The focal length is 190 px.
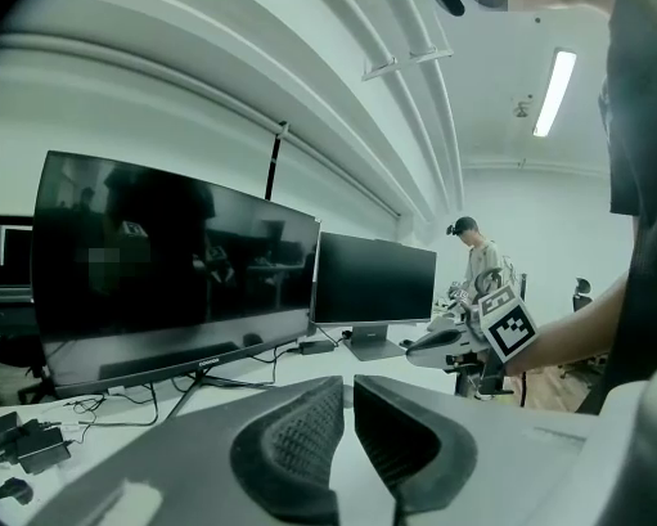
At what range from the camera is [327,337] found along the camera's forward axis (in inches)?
32.07

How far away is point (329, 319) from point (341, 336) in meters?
0.244

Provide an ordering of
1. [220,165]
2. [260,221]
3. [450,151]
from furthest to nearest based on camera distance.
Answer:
[450,151] → [220,165] → [260,221]

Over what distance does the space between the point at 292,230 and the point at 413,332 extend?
850 mm

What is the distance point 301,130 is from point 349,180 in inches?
21.77

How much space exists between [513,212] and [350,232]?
2.633 m

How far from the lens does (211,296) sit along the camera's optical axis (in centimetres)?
36.0

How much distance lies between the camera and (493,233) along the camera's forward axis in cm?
225.5

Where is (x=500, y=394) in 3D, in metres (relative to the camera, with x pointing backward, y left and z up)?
(-0.178, -0.247, -0.188)

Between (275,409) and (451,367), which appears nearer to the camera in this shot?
(275,409)

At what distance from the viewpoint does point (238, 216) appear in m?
0.392

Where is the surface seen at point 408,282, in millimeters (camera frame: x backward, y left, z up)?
(-748, -326, -77)

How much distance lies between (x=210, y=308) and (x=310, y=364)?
38.0 cm

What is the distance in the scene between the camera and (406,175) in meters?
1.681

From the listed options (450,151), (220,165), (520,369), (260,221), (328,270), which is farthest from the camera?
(450,151)

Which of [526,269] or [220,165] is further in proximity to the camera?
[526,269]

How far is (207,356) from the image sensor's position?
35.3 centimetres

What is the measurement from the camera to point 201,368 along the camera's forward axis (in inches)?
13.34

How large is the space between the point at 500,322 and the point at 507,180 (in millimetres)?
3433

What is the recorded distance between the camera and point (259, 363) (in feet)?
1.844

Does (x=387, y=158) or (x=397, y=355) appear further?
(x=387, y=158)

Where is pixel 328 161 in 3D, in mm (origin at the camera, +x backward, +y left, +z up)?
(-1194, 10, 657)

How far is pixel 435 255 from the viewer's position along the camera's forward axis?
31.16 inches
